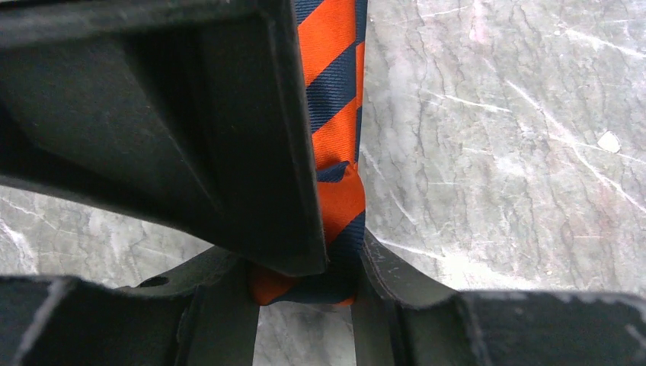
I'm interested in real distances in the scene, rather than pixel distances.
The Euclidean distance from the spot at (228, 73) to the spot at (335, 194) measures 73 millimetres.
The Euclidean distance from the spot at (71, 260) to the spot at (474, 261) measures 189 millimetres.
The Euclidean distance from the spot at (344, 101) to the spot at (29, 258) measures 165 millimetres.
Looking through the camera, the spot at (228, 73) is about 52 millimetres away.
